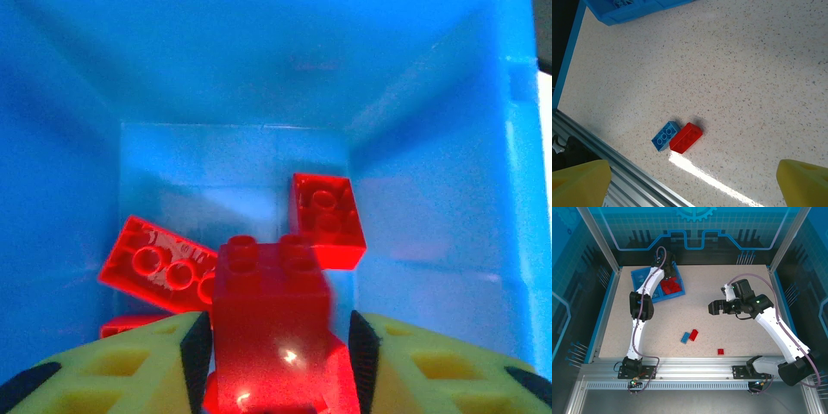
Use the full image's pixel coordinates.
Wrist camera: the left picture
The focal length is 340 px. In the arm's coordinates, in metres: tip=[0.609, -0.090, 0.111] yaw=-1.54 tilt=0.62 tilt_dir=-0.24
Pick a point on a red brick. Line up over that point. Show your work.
Red brick: pixel (273, 319)
Going straight down, the gripper lands at: (280, 330)
Gap right in the image ≈ -0.003 m
Gap up in the image ≈ 0.004 m
Image right, in the arm's axes = (cos(yaw), sin(yaw)) = (cos(-1.54), sin(-1.54)) = (0.031, -1.000)
Image up, in the arm's axes = (-sin(yaw), cos(yaw)) = (1.000, 0.031)
Move = gap right × image right + gap up × image up = -0.003 × (0.031, -1.000) + 0.004 × (1.000, 0.031) = (0.004, 0.003) m
New position = tip + move = (0.609, -0.090) + (0.004, 0.003) = (0.613, -0.087) m
Length of the move = √(0.004² + 0.003²) = 0.005 m
Lined up before the move (within 0.02 m)? 0.005 < 0.02, so yes
